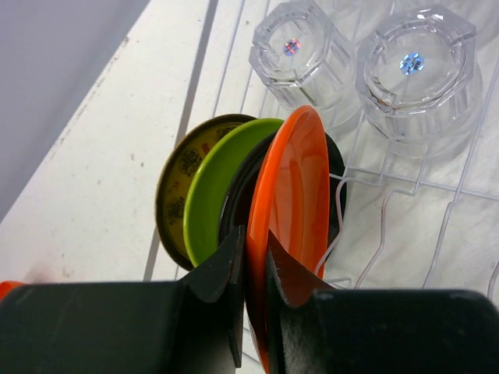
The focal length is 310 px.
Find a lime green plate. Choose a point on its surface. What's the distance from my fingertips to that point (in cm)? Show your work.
Where the fingertips would meet: at (252, 228), depth ≈ 14.9 cm
Lime green plate: at (219, 167), depth ≈ 22.0 cm
Forward = object depth - fingertip depth = 22.0 - 14.9 = 7.1 cm
Right of the fingertips ≈ -2.5 cm
Down from the fingertips ≈ -3.6 cm
Total distance = √(forward² + right² + down²) = √(7.1² + (-2.5)² + (-3.6)²) = 8.3 cm
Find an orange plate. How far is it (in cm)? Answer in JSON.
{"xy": [290, 204], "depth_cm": 20.0}
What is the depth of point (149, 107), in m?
0.461
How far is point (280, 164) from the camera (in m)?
0.138
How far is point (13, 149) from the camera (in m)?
0.594
